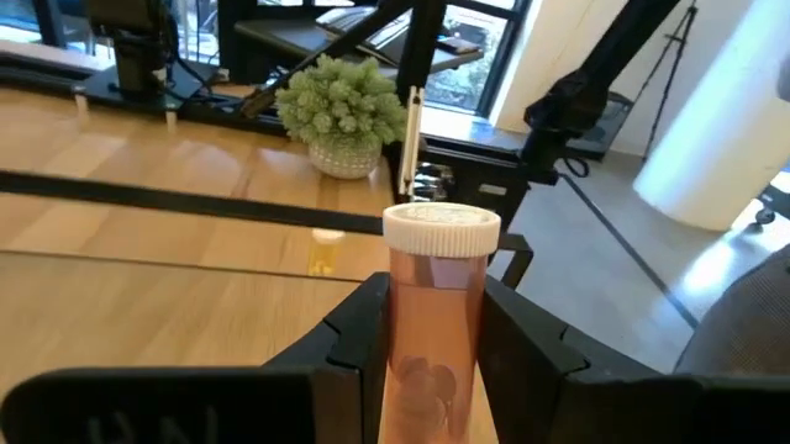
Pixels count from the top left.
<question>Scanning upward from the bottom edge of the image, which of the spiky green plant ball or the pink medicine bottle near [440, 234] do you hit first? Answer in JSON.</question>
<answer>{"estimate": "the pink medicine bottle"}</answer>
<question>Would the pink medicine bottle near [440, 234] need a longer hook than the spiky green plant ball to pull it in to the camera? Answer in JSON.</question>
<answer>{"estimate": "no"}</answer>
